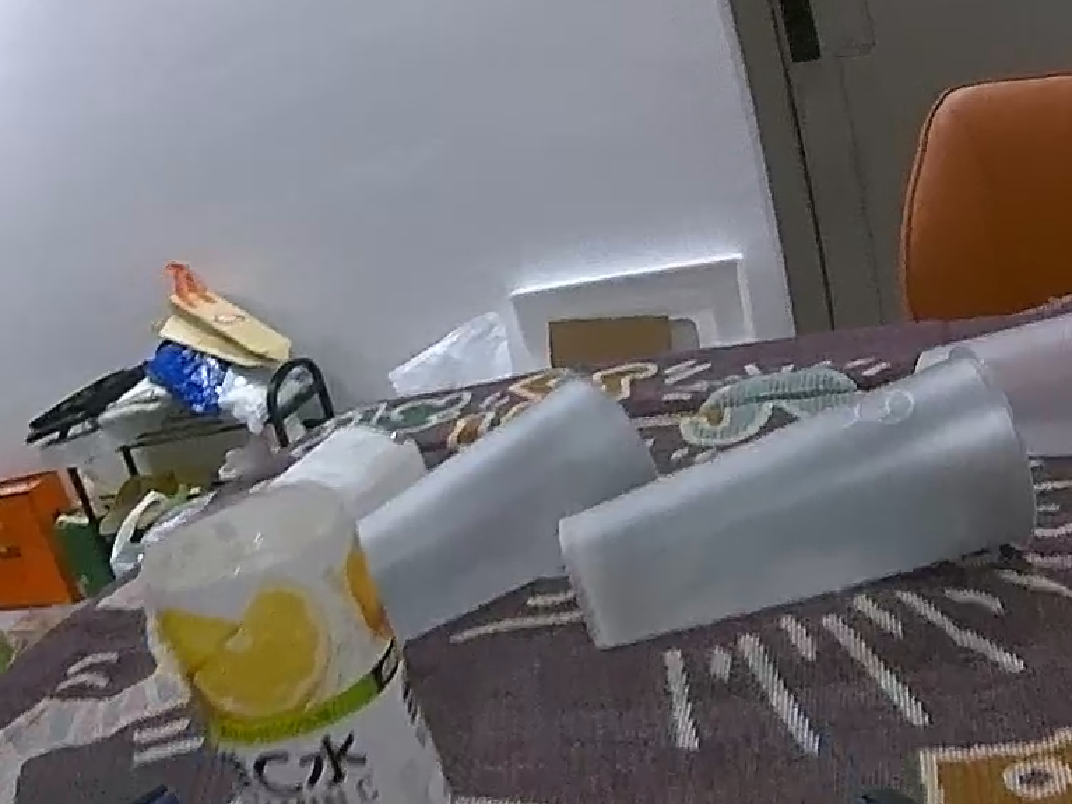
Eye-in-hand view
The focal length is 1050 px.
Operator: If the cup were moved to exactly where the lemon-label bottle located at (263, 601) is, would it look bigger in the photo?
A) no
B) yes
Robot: B)
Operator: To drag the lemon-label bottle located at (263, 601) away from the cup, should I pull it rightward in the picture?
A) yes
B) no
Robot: B)
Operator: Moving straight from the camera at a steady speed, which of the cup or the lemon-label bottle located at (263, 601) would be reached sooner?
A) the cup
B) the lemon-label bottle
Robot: B)
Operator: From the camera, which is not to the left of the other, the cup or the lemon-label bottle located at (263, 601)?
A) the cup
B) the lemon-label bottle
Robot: A)
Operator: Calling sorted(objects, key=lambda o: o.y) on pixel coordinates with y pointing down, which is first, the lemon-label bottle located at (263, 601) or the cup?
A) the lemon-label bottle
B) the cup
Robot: B)
